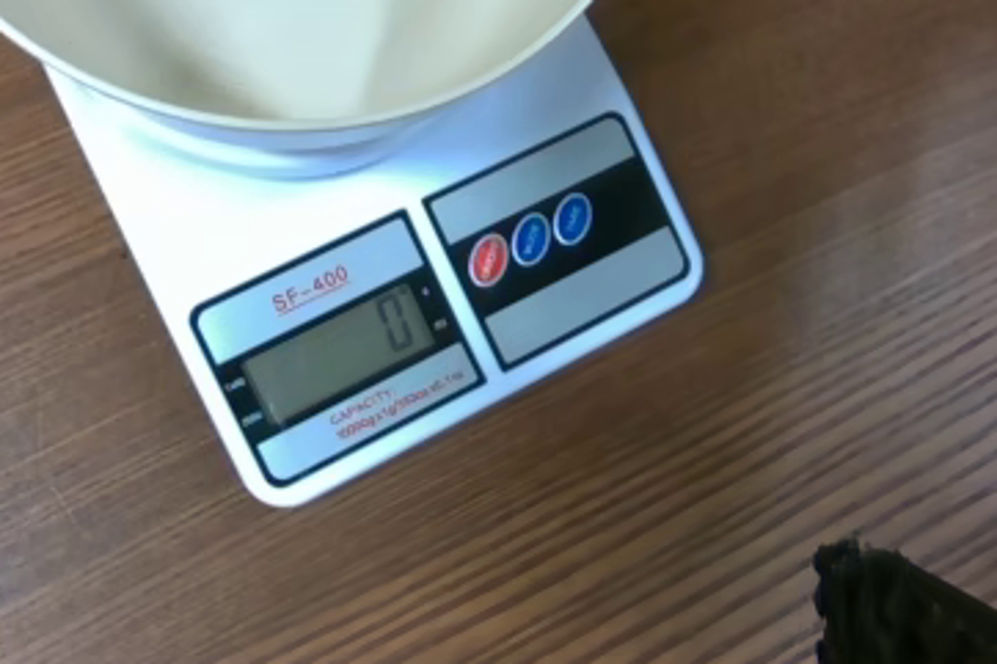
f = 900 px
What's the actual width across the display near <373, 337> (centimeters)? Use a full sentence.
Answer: From the image, the width of the display near <373, 337> is estimated at 2.0 centimeters.
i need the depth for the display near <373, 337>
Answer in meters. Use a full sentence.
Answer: Seen from the camera, the display near <373, 337> lies at a depth of 0.255 meters.
